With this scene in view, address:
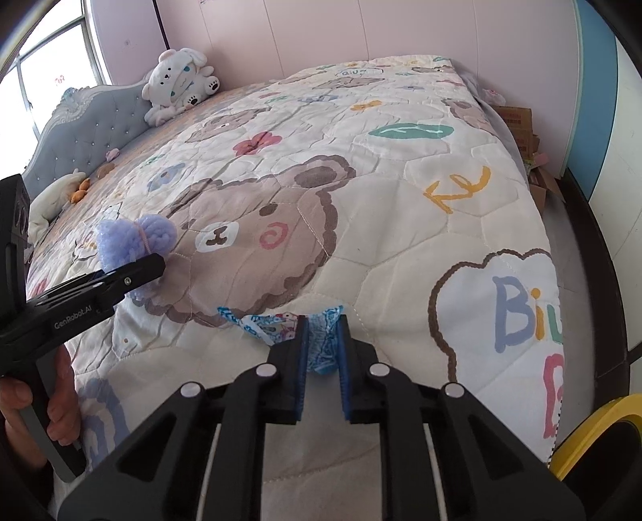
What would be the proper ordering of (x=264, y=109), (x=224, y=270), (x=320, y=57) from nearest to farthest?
(x=224, y=270), (x=264, y=109), (x=320, y=57)

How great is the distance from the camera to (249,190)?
0.231 m

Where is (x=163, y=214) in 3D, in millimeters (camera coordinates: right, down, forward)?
(-191, -55, 248)

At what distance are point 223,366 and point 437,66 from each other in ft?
4.070

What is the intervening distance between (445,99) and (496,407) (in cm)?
50.4

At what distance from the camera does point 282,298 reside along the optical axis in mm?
140

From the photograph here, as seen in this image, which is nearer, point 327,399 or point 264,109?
point 327,399

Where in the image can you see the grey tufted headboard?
[88, 133]

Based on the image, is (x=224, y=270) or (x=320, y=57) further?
(x=320, y=57)

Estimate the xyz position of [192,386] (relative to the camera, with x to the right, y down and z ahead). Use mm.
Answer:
(-40, 39, 62)

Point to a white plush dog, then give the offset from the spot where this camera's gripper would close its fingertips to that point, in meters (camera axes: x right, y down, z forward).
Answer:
[180,87], offset (-1.099, -1.378, 1.188)

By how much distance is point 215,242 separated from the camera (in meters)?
0.186

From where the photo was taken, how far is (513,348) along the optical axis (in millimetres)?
92

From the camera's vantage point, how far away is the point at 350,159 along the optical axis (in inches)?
9.15

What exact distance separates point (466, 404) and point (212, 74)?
229.3cm

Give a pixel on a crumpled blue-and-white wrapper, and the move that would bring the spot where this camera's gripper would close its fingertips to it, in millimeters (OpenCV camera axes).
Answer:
(281, 322), offset (-22, -5, -9)

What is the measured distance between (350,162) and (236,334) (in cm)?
18.7

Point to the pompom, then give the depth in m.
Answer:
(136,237), 0.144 m

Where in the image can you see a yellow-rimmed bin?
(598, 444)

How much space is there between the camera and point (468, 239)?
142 mm

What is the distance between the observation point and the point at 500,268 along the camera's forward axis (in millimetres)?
123

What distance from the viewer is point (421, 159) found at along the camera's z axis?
214 mm
